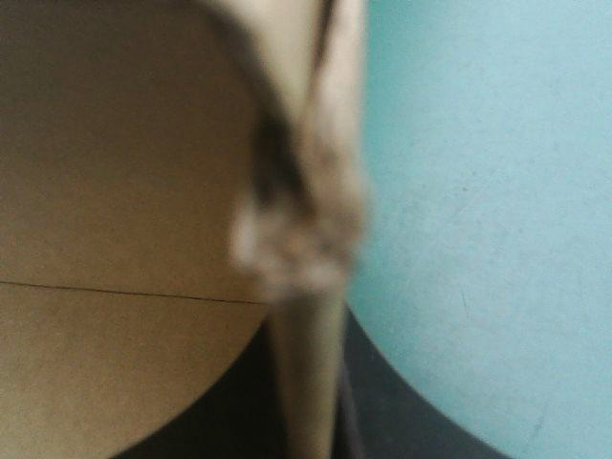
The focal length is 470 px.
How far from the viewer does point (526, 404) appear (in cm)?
19.1

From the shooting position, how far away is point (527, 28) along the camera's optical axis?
0.26m

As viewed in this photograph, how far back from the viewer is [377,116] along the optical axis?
25.6cm

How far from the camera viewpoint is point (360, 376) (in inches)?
3.25

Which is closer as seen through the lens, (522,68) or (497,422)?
(497,422)

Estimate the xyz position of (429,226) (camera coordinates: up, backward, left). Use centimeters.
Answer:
(-0.9, -22.6, -6.0)

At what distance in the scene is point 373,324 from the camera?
21.4 cm

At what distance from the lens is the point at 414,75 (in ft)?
0.86

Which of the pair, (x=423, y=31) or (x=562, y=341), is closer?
(x=562, y=341)

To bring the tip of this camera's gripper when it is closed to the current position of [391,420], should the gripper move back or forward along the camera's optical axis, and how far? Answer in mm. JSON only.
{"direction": "back", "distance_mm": 53}

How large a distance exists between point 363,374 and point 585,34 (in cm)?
24.7

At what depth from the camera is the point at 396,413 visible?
71mm

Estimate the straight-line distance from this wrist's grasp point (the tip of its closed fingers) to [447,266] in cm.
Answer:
11.5

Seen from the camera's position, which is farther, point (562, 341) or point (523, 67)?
point (523, 67)

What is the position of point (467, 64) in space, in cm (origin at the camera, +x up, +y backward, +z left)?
(7.7, -25.8, -8.8)

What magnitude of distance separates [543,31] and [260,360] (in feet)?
0.82

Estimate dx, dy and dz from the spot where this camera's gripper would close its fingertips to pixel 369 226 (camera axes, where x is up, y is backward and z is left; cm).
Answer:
(2.3, -10.9, -3.0)

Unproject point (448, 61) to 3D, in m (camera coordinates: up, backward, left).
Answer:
(0.080, -0.261, -0.079)

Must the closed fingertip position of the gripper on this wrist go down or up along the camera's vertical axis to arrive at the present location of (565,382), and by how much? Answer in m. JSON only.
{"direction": "down", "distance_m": 0.038}

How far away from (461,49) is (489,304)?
0.462 feet

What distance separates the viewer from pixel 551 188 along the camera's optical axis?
222 mm

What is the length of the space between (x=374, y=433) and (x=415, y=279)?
0.16 meters

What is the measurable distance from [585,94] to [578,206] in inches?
2.42

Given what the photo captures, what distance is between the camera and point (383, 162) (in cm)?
24.4

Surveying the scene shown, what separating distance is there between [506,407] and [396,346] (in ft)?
0.16
